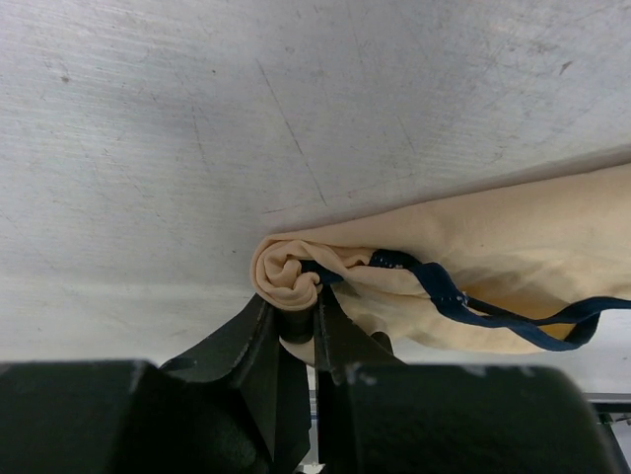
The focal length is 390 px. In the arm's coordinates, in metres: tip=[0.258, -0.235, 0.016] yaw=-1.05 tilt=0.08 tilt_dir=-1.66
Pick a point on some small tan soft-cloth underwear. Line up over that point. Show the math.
Small tan soft-cloth underwear: at (530, 249)
Where the gripper would land: (300, 286)
Gap right in the image ≈ 0.075 m
Gap up in the image ≈ 0.028 m
Image right, in the arm's axes = (cos(yaw), sin(yaw)) = (cos(-1.05), sin(-1.05)) = (0.498, -0.867)
Image up, in the arm's axes = (-sin(yaw), cos(yaw)) = (0.867, 0.498)
Move = gap right * image right + gap up * image up = 0.075 * (0.498, -0.867) + 0.028 * (0.867, 0.498) = (0.062, -0.051) m
Target = tip + move = (0.258, -0.235) + (0.062, -0.051) = (0.320, -0.286) m
Length of the move = sqrt(0.062^2 + (-0.051)^2) = 0.080 m
Lined up before moving (within 0.02 m)? 0.080 >= 0.02, so no
